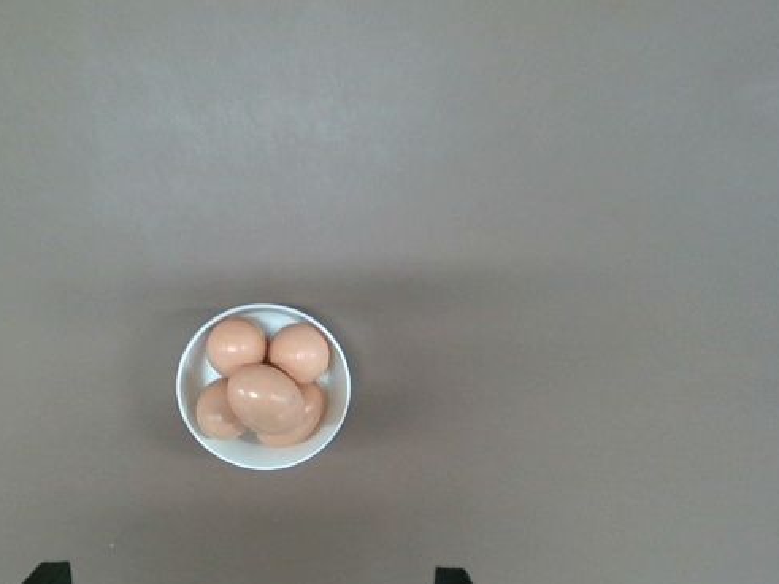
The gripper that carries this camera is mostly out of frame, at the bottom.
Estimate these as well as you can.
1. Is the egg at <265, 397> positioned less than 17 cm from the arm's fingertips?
no
